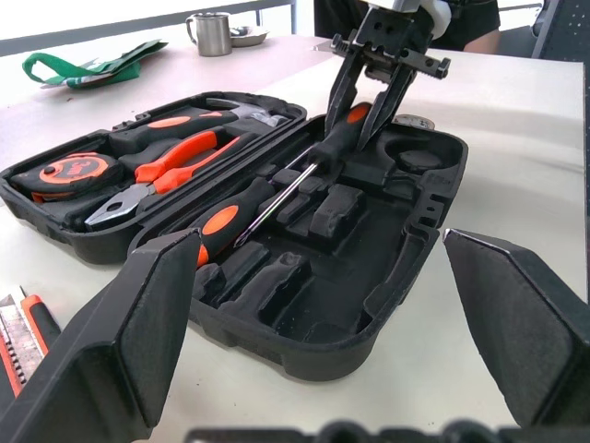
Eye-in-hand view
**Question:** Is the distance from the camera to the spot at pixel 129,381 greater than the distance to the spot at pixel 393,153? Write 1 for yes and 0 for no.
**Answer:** 0

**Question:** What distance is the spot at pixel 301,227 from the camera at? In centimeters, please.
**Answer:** 22.4 cm.

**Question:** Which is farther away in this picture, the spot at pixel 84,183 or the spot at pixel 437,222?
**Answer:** The spot at pixel 84,183.

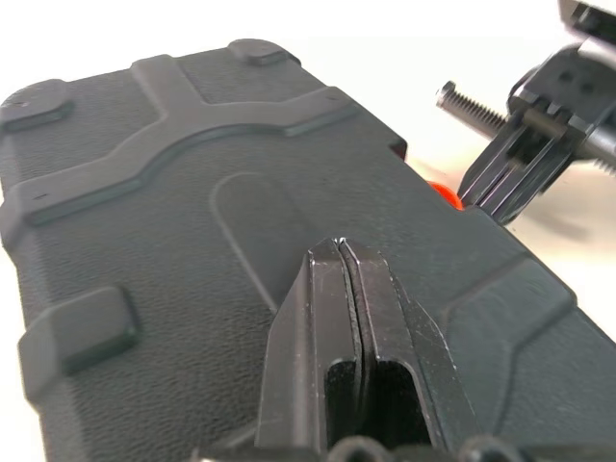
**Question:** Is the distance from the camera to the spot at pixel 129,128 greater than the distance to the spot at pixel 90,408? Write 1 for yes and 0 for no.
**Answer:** 1

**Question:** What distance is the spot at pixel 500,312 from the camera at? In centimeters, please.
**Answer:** 10.9 cm.

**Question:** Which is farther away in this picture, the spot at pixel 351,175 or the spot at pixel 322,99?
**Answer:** The spot at pixel 322,99.

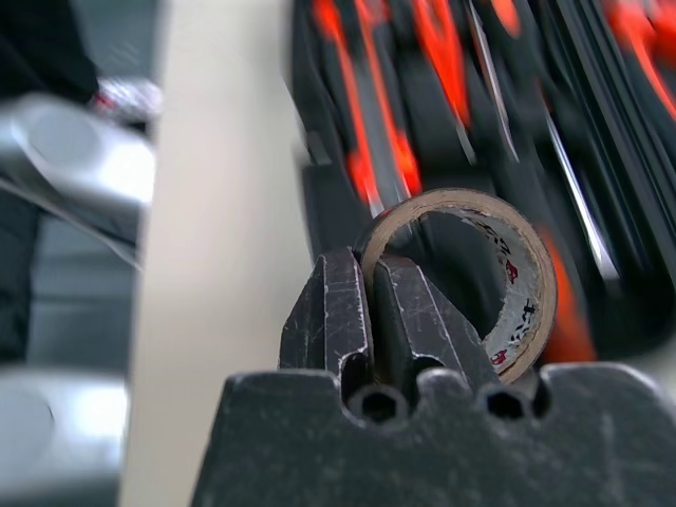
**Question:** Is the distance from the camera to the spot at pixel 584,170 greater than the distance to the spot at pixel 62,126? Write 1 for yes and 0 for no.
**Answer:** 0

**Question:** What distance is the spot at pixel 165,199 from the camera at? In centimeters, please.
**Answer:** 19.9 cm.

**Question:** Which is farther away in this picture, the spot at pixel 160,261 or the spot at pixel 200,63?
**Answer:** The spot at pixel 200,63.

